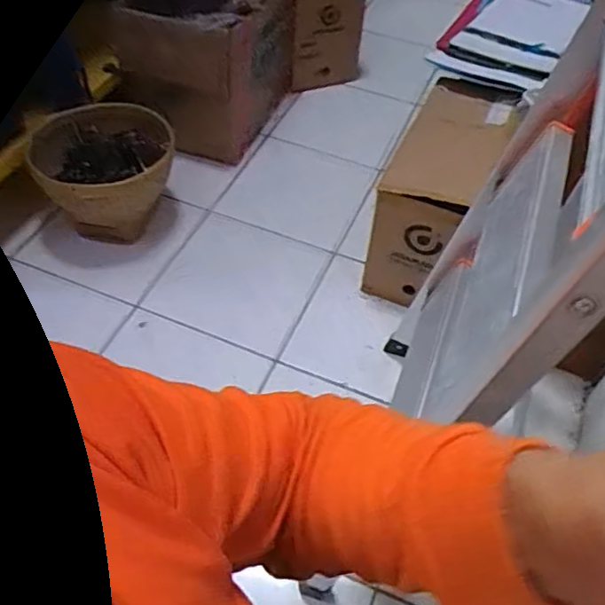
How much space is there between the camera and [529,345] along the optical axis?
39.2 cm

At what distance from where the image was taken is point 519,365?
0.410 meters

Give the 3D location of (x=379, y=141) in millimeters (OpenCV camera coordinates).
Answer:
(180, -377, 1462)

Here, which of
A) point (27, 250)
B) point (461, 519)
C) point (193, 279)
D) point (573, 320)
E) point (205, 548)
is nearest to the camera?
point (461, 519)

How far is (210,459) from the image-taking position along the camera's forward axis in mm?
316

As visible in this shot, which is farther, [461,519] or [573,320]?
[573,320]

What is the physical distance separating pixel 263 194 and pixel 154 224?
0.252 m

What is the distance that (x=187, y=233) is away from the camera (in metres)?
1.357

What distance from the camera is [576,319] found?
1.185ft

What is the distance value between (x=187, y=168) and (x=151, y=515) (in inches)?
48.59

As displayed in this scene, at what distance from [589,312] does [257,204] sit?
109.2 centimetres

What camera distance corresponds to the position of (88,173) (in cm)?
116.8

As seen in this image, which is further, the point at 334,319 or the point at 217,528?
the point at 334,319

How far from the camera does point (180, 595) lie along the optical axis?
267 mm

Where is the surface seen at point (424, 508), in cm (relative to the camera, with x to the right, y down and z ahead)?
(5.2, 8.8, 26.5)

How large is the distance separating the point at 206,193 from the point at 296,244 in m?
0.264

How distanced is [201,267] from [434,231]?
0.506 meters

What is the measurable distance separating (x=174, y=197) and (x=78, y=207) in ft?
0.983

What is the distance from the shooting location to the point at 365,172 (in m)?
1.410

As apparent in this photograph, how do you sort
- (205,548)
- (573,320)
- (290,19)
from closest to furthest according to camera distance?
(205,548) → (573,320) → (290,19)

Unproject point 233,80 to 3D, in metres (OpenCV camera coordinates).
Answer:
(-0.145, -0.467, 1.312)

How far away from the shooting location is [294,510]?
0.335m

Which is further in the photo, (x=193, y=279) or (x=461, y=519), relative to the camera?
(x=193, y=279)
